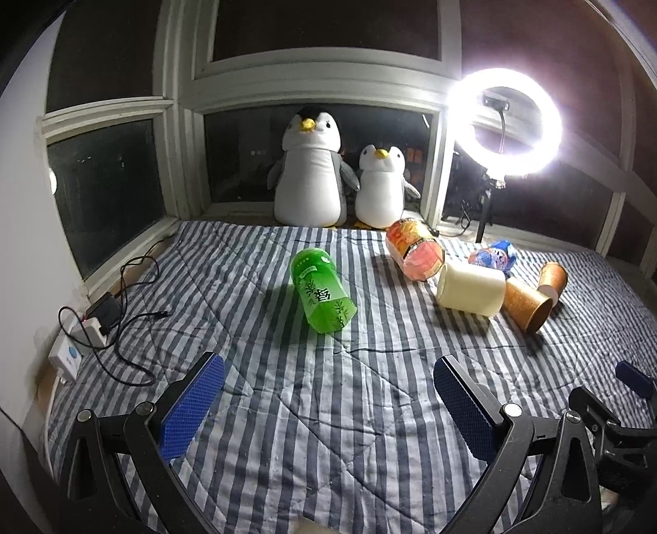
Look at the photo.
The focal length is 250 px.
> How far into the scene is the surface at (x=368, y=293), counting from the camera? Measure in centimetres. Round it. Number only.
39
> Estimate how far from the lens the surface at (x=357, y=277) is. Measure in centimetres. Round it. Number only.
43
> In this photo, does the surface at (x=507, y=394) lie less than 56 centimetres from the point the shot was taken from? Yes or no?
yes
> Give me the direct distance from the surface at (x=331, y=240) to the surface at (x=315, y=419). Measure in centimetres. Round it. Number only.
38
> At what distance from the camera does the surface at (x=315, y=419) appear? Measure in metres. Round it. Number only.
0.22
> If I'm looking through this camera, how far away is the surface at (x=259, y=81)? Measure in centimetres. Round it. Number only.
46
